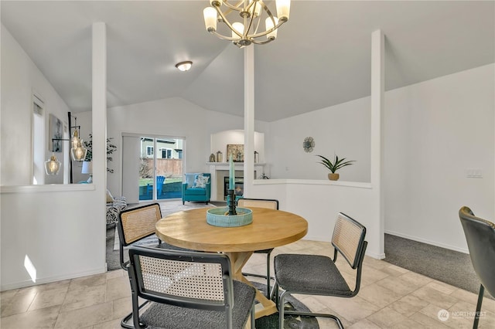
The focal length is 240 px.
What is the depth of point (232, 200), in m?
1.50
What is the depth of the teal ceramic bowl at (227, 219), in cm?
141.1
